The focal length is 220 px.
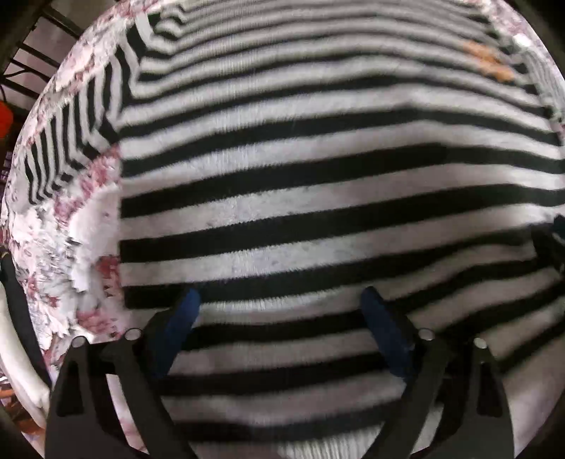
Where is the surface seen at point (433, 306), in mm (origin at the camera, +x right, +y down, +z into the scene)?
(80, 39, 87)

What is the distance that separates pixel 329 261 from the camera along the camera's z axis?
0.100 metres

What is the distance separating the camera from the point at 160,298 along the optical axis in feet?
0.346

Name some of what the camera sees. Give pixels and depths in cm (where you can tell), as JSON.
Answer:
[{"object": "black-and-white striped sweater", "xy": [318, 198], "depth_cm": 10.2}, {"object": "floral blanket", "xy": [81, 247]}, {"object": "shoulders", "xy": [144, 61]}, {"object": "orange logo", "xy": [489, 64]}]

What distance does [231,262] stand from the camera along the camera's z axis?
4.13 inches

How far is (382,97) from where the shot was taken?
9.8 cm

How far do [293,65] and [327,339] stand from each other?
158mm

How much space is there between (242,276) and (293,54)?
13.9 centimetres

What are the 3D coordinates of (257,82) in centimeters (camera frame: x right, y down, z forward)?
(-1.4, -9.1, 11.0)

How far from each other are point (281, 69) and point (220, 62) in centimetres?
4.5

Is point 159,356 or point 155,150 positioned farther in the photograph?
point 155,150

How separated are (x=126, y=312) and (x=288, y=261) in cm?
10.7

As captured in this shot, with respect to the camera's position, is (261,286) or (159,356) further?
(261,286)

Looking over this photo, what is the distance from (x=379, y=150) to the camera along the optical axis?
9.9 centimetres

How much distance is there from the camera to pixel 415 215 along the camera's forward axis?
0.308ft

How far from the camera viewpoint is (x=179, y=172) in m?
0.112

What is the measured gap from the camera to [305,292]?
0.100 m
